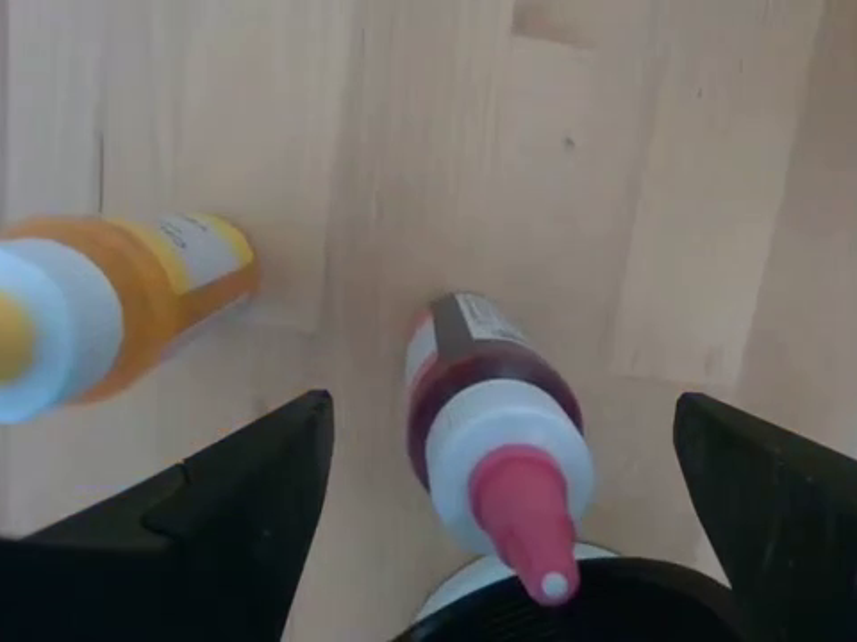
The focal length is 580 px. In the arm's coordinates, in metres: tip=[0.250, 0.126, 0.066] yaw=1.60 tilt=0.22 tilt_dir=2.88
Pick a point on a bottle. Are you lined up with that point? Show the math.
Bottle: pixel (40, 314)
Going straight down, the gripper lands at: (500, 419)
Gap right in the image: about -0.068 m
Gap up in the image: about 0.023 m
Image right, in the arm's axes = (cos(yaw), sin(yaw)) = (cos(1.60), sin(1.60)) = (-0.029, 1.000)
Image up, in the arm's axes = (-sin(yaw), cos(yaw)) = (-1.000, -0.029)
Move = gap right * image right + gap up * image up = -0.068 * (-0.029, 1.000) + 0.023 * (-1.000, -0.029) = (-0.021, -0.069) m
New position = tip + move = (0.250, 0.126) + (-0.021, -0.069) = (0.229, 0.057) m
Length of the move = sqrt((-0.021)^2 + (-0.069)^2) = 0.072 m
Lined up (within 0.02 m)? 0.072 >= 0.02, so no
